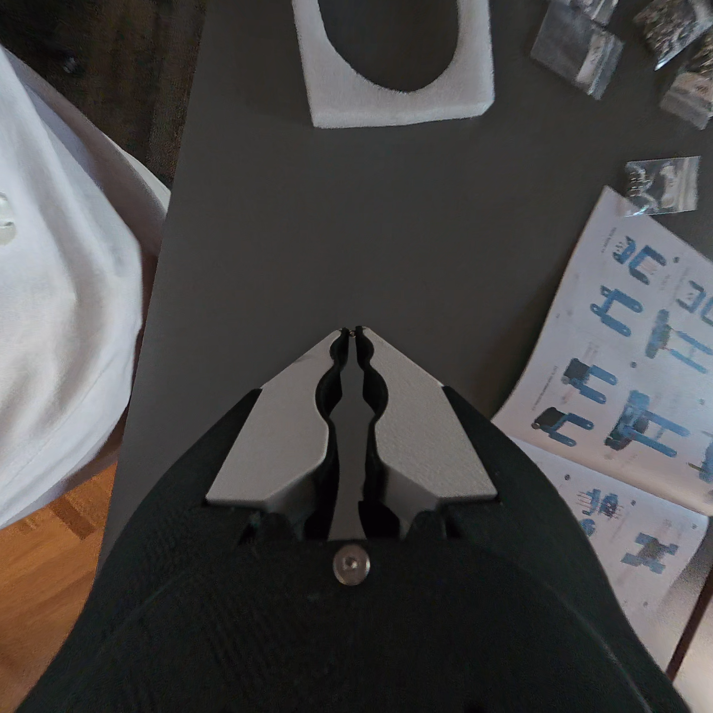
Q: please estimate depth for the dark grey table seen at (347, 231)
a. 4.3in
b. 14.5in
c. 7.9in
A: c. 7.9in
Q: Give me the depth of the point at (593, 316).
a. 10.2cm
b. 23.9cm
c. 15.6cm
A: b. 23.9cm
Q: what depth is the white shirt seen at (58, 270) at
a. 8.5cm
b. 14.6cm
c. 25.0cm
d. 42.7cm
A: b. 14.6cm
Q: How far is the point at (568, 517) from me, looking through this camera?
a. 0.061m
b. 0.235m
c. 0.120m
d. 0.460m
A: a. 0.061m
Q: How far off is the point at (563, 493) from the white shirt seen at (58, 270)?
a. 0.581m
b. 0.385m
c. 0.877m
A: b. 0.385m
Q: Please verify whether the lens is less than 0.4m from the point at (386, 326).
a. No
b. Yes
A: b. Yes
